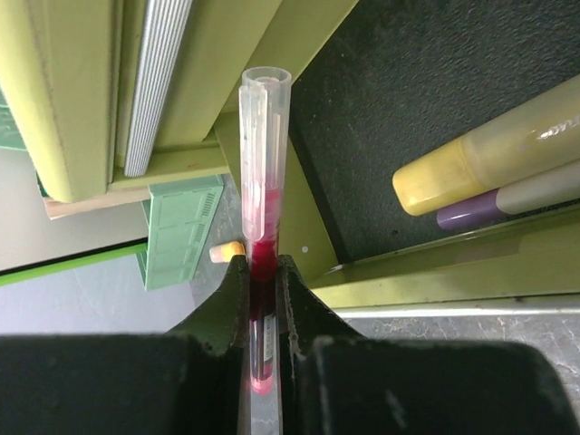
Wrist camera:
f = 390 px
Q: The point at (181, 203) farther than the point at (47, 378) by (m)?
A: 0.447
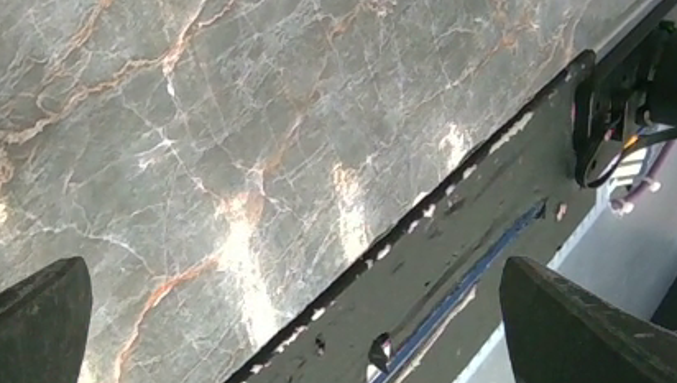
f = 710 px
Q: The point at (418, 171) farther than the point at (525, 301) by (m)?
A: 0.159
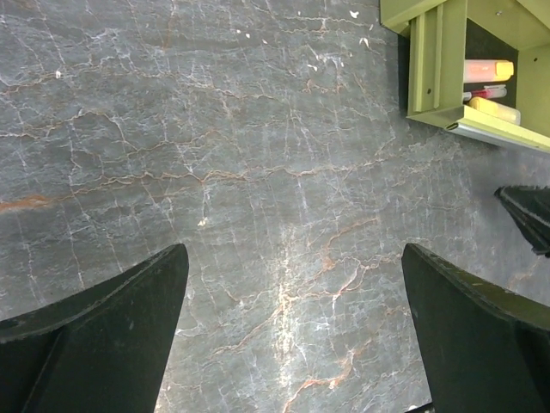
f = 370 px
Q: The point at (368, 169) farther than the point at (119, 78) by (m)?
A: 0.109
